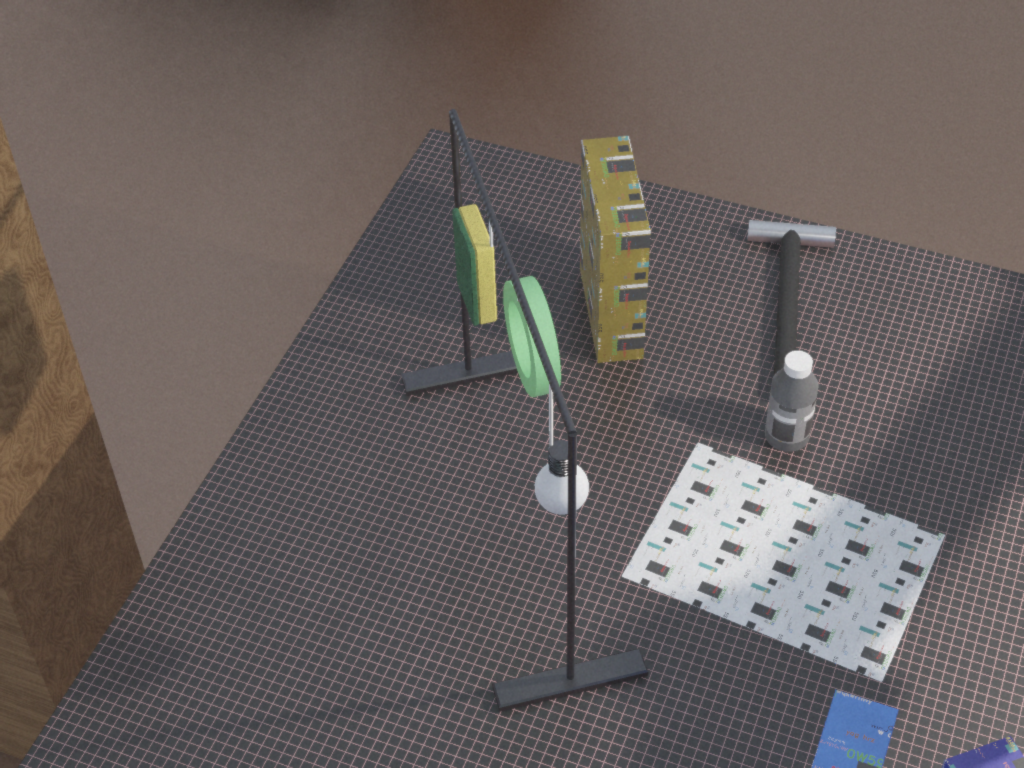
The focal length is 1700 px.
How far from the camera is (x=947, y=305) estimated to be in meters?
2.114

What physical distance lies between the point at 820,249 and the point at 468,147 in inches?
25.70

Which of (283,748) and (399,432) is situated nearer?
(283,748)

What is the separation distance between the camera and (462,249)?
171.5 centimetres

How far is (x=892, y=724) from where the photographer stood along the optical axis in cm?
151.9

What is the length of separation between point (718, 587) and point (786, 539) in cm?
10.2

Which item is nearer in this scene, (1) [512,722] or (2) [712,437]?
(1) [512,722]

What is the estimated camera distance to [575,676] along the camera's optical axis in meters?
1.760

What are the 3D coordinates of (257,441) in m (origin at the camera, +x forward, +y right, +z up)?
(1.993, -0.299, -0.067)

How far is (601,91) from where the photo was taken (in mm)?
3561

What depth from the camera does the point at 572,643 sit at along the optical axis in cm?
170.6

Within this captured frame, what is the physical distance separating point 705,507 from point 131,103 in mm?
2073

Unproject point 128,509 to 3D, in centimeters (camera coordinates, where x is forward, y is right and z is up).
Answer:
(286.2, -64.6, -21.1)

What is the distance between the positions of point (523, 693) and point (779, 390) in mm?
452

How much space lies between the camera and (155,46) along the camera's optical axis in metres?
3.693

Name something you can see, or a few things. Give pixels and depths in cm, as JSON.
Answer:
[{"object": "box", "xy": [613, 248], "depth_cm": 191.8}]

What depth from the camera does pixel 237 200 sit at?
3363 mm

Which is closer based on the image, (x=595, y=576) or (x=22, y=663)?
(x=595, y=576)
